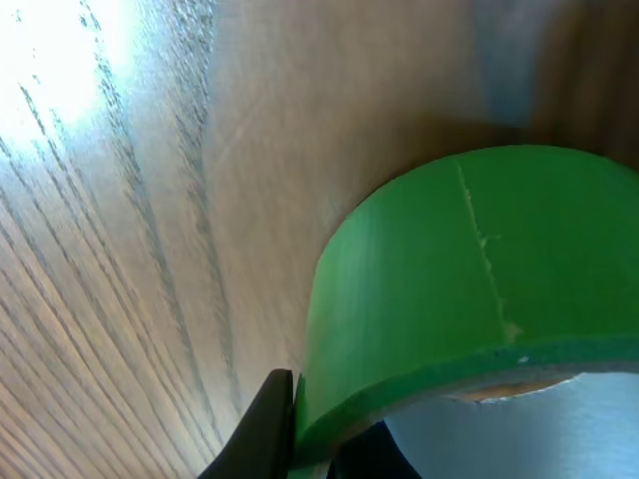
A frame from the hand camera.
Can you tell if the spot at pixel [337, 369] is more than 10 centimeters away from the camera?
Answer: No
Can you tell if the spot at pixel [348, 143] is more than 7 centimeters away from the camera?
Answer: Yes
Can you tell if the spot at pixel [25, 252] is more than 7 centimeters away from the camera?
Answer: Yes
Can you tell if the spot at pixel [449, 129] is more than 17 centimeters away from the camera?
Answer: No
Can you tell if the spot at pixel [341, 76] is more than 4 centimeters away from the camera?
Answer: Yes
Can you tell if the spot at pixel [238, 228] is more than 7 centimeters away from the camera?
Answer: Yes
